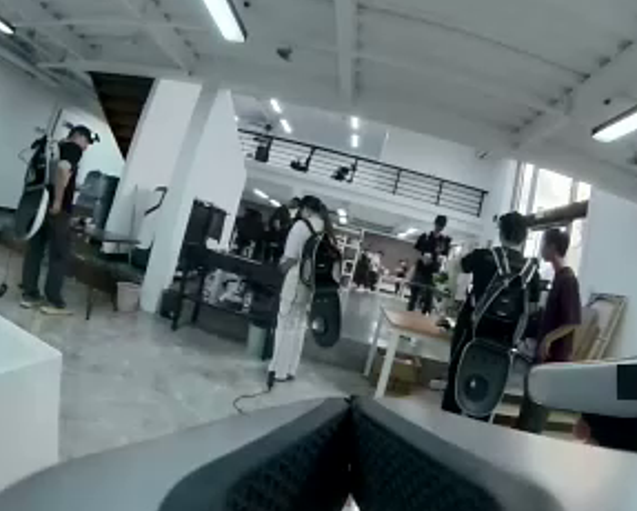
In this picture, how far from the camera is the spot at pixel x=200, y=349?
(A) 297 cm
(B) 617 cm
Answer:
A
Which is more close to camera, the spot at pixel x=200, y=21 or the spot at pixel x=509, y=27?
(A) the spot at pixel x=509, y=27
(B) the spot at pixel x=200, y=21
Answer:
A
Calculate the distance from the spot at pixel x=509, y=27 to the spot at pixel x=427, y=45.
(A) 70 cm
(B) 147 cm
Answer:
A
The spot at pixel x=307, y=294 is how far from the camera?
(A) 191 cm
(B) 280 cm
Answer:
B
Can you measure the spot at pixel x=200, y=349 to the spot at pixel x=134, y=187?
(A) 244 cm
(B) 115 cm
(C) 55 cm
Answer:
A
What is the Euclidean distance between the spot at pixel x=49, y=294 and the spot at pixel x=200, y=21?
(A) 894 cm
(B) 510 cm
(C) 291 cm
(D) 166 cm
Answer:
C
